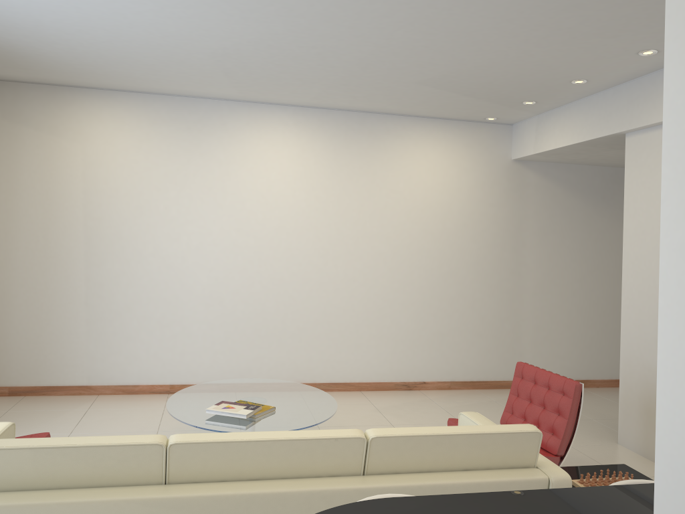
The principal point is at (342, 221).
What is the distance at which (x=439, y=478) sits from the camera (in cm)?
243

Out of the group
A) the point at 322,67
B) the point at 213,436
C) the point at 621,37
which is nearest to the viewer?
the point at 213,436

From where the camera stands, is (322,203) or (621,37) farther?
(322,203)

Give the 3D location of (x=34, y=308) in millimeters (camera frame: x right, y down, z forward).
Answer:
(-3141, 878, 6038)

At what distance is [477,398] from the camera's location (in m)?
6.61

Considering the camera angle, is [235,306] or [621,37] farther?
[235,306]

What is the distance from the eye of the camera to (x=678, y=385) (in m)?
0.40

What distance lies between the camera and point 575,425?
3977mm

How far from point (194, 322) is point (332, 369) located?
1.62 metres

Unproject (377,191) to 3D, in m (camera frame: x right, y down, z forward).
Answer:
(0.41, -0.35, 6.83)

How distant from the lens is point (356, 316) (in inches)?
266

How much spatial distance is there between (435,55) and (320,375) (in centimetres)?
375

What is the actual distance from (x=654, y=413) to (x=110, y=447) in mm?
4371

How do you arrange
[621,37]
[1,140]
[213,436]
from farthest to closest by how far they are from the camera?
[1,140]
[621,37]
[213,436]

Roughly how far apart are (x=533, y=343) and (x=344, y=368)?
2.37m

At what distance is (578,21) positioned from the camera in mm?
3885

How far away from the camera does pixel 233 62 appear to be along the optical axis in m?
5.11

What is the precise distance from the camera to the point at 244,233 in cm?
650

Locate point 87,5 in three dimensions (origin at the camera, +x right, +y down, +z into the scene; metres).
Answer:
(-1.70, -1.44, 3.95)

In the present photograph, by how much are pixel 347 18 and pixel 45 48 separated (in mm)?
2674

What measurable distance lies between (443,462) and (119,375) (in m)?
4.66

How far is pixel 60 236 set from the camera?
240 inches

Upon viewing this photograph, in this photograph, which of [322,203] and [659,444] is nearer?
[659,444]
